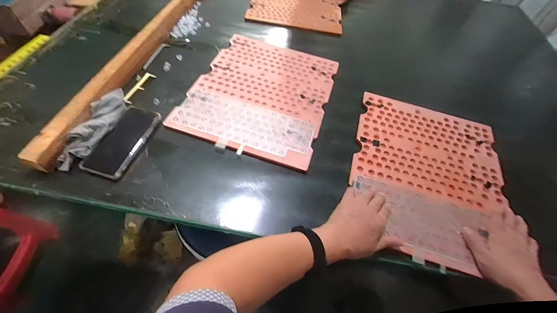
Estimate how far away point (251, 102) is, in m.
0.649
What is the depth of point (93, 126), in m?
0.514
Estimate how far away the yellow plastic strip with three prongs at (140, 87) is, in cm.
63.3
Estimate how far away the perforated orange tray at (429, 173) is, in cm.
53.2
